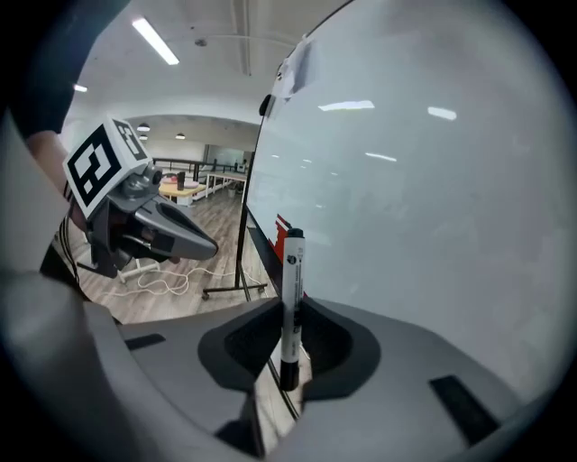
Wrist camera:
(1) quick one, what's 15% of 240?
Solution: It's 36
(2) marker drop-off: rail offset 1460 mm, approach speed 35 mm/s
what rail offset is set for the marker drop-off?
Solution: 1460 mm
(3) How much more distant than the whiteboard marker at pixel (291, 270) is the spot at pixel (325, 176), in centimetres? Digits only.
Solution: 11.9
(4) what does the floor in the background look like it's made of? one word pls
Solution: Wood
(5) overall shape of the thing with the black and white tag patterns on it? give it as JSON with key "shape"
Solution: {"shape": "cube"}
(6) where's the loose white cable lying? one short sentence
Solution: The white cable is lying on the floor.
(7) the spot at pixel (407, 157) vs the spot at pixel (253, 263), which is further away
Solution: spot at pixel (253, 263)
